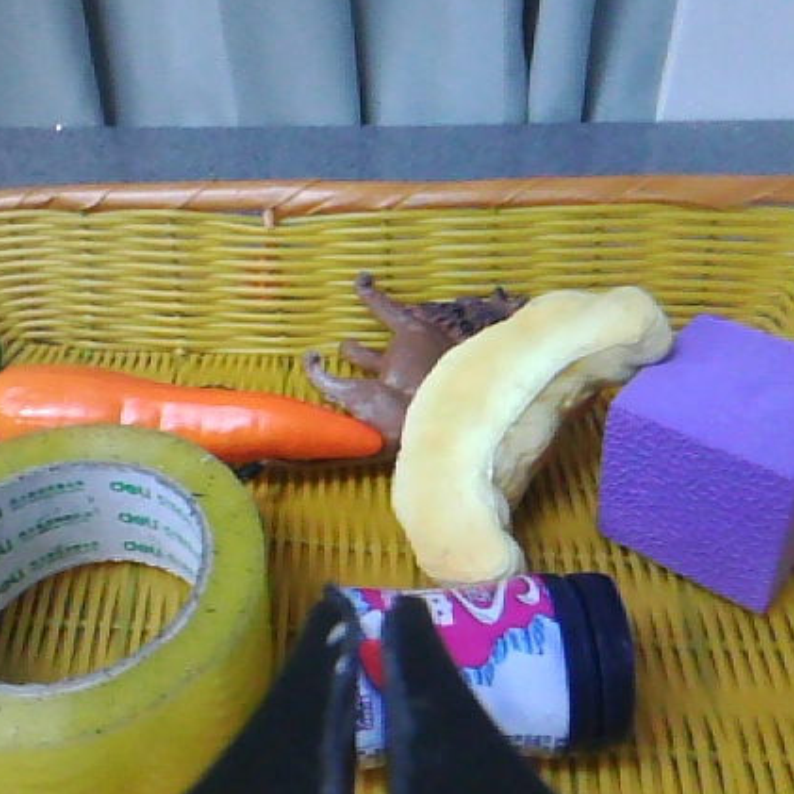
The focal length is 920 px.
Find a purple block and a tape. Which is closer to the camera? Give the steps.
Purple block: at (730, 436), depth ≈ 27.2 cm
Tape: at (76, 757), depth ≈ 22.5 cm
Compare the depths: 22.5 < 27.2
Answer: tape
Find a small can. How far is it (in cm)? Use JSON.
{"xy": [536, 644], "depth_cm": 23.9}
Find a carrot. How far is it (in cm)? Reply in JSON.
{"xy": [244, 427], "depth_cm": 32.6}
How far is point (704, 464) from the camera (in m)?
0.276
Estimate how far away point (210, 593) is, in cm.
25.3
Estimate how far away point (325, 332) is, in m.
0.398
